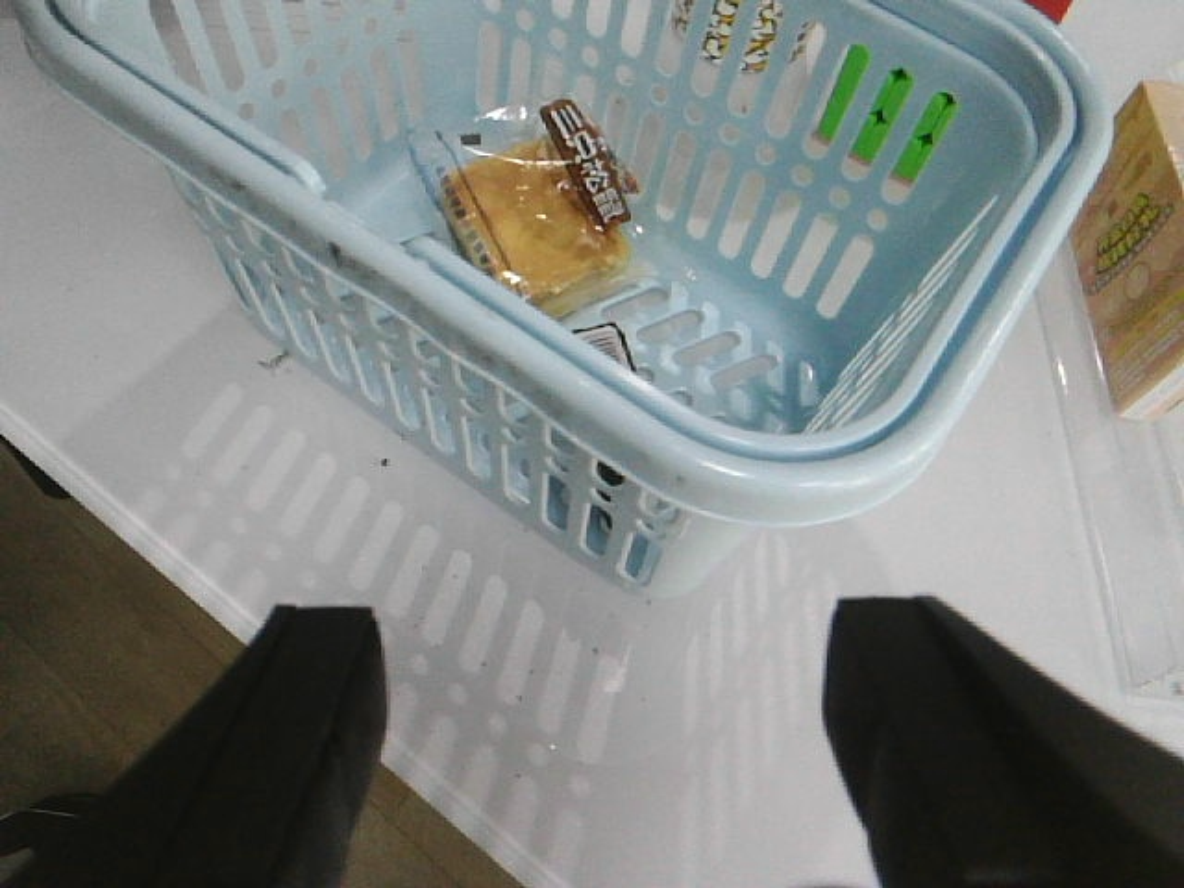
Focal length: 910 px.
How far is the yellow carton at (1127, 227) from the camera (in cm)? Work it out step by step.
True size: about 16.6 cm
Endpoints: (1127, 100), (1127, 417)
Apparent size = 417 - 100 = 317 px
Depth = focal length * true size / apparent size = 910 * 16.6 / 317 = 47.7 cm
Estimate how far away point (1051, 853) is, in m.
0.073
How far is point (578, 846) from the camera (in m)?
0.343
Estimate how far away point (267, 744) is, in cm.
8.3
